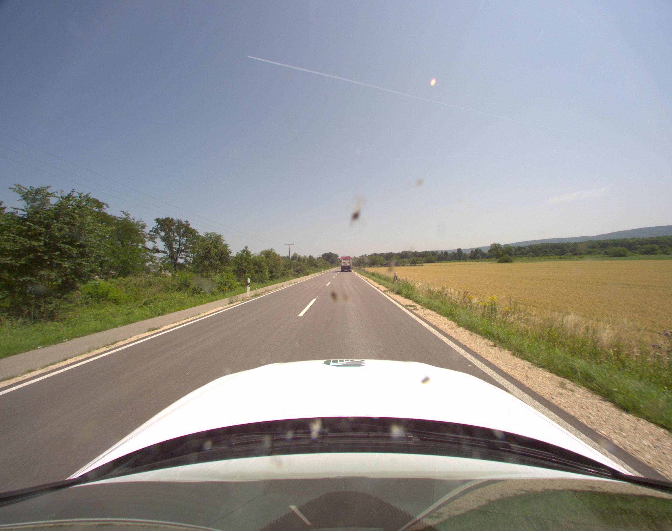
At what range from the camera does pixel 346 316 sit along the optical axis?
7.47 m

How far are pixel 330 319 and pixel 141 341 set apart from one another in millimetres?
4603

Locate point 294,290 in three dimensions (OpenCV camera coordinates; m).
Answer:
(-3.11, 1.78, 17.05)

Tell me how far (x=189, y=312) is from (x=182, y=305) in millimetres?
2498

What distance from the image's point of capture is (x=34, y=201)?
38.5ft

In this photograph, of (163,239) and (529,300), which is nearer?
(529,300)

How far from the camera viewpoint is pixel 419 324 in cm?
661

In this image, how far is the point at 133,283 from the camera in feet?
89.8

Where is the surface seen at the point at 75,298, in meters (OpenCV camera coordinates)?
(-13.31, 1.72, 12.61)

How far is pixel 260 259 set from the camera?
29.7 m

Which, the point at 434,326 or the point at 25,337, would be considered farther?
the point at 25,337

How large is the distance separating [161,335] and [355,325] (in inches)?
193

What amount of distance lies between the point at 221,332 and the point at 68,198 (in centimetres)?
1332

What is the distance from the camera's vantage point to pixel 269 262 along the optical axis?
32001 millimetres

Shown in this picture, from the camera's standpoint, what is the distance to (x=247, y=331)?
616 cm

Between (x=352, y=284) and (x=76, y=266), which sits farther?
(x=352, y=284)

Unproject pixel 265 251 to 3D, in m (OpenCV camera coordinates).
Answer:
(-10.57, -1.71, 35.54)

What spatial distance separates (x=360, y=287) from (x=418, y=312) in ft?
29.0

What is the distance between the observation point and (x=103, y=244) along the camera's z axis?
13.8 m

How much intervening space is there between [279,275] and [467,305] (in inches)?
1144

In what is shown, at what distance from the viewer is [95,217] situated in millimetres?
12950

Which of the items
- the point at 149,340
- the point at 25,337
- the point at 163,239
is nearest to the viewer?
the point at 149,340

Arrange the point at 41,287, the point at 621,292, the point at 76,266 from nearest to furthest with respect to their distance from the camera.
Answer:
the point at 41,287, the point at 76,266, the point at 621,292
